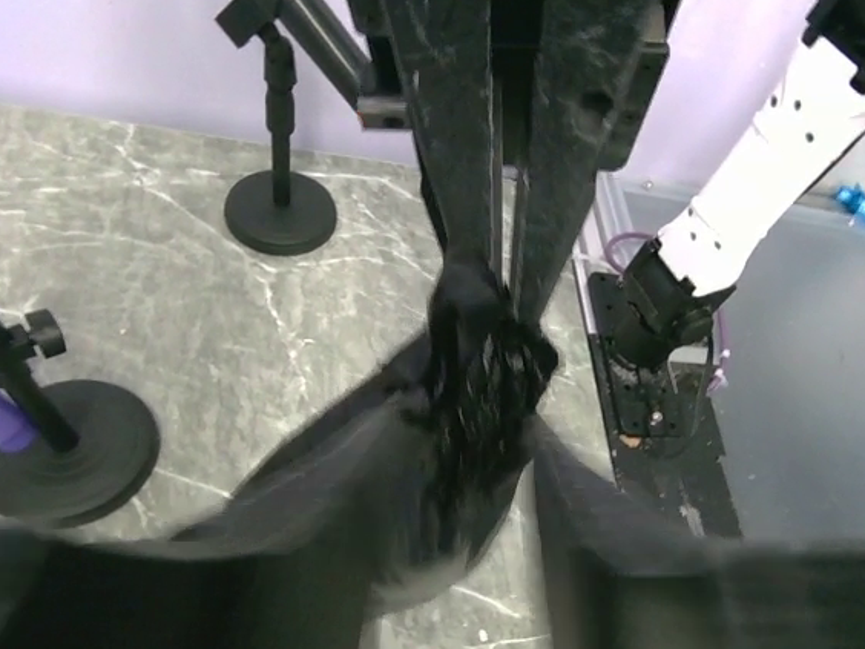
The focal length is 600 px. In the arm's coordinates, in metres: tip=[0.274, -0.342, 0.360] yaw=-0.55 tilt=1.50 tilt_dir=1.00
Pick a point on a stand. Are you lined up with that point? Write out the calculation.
Stand: at (75, 442)
Spot straight below the gripper: (460, 426)
Error right in the image ≈ -0.231 m
Error up in the image ≈ 0.122 m (as if seen from straight overhead; perspective puts the point's pixel below the landing spot)
Image right, in the arm's axes = (cos(yaw), sin(yaw)) = (cos(-0.55), sin(-0.55)) = (0.853, -0.523)
Image up, in the arm's axes = (-sin(yaw), cos(yaw)) = (0.523, 0.853)
Move = error right * image right + error up * image up = -0.231 * (0.853, -0.523) + 0.122 * (0.523, 0.853) = (-0.133, 0.225) m
Target = tip + move = (0.274, -0.342) + (-0.133, 0.225) = (0.141, -0.117) m
Distance to move = sqrt((-0.133)^2 + 0.225^2) = 0.261 m
Lined up (within 0.02 m)? 0.261 >= 0.02, so no
